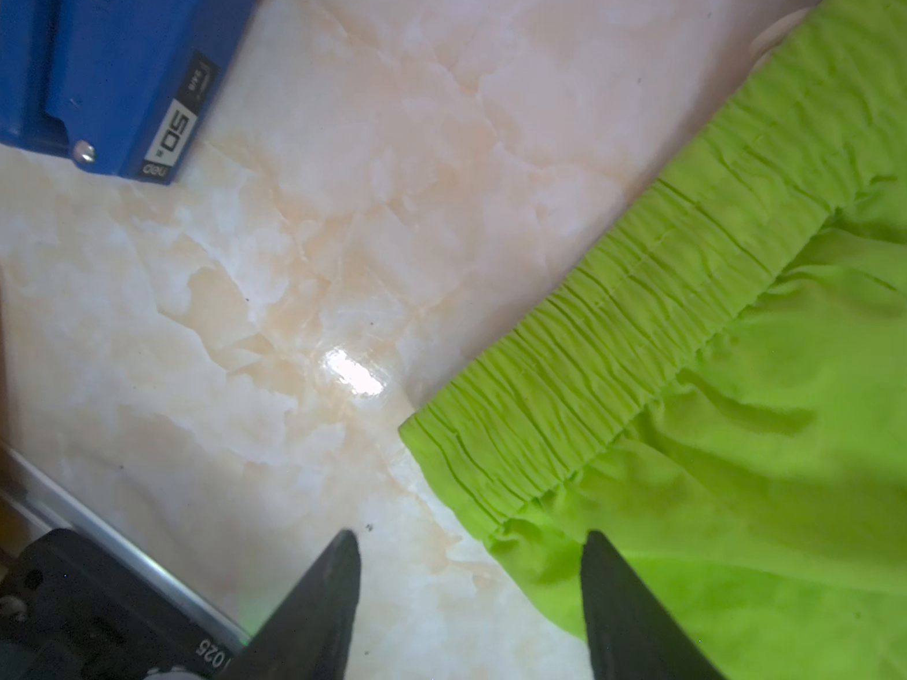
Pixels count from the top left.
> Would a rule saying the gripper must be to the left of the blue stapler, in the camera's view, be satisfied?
No
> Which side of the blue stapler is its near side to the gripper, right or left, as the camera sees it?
Right
